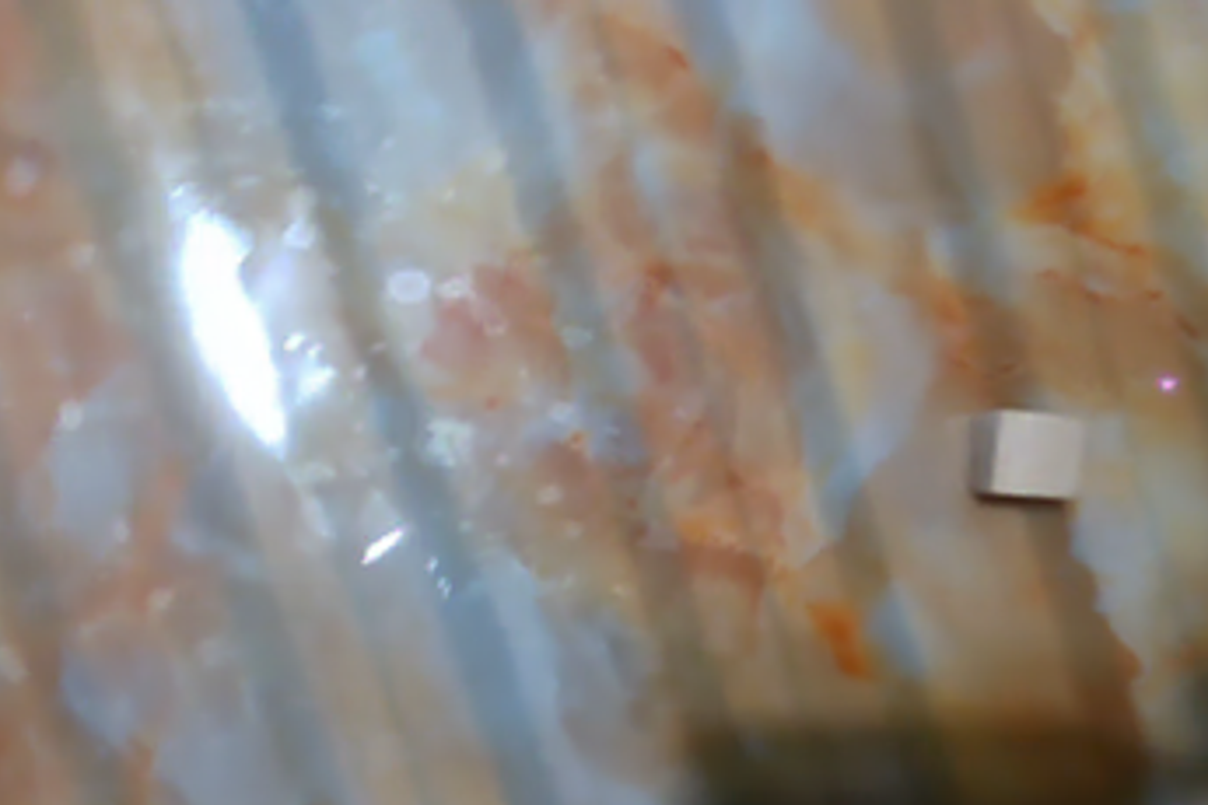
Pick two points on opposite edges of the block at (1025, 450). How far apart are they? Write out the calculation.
Physical size ≈ 2.0 cm
Edge pixels: (1025, 411), (1025, 502)
Apparent size = 502 - 411 = 91 px
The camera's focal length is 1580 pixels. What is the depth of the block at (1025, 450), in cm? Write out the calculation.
Distance from the camera = focal length * physical size / apparent size = 1580 * 2.0 / 91 = 34.7 cm
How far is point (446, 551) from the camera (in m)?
0.359
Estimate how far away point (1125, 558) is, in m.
0.370
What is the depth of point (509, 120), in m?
0.352
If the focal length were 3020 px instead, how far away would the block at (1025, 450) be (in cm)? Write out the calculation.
Distance from the camera = focal length * physical size / apparent size = 3020 * 2.0 / 91 = 66.4 cm
